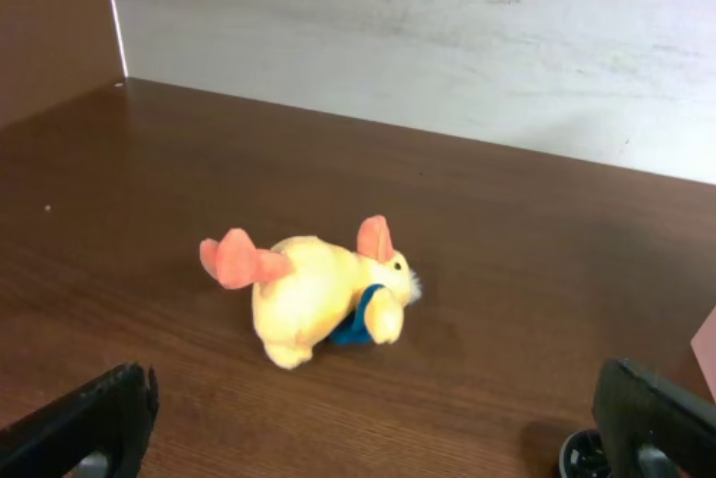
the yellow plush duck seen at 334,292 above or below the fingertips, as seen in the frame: above
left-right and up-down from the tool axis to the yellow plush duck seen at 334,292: left: 2.7 cm / down: 9.0 cm
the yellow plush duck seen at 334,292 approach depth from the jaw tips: 16.1 cm
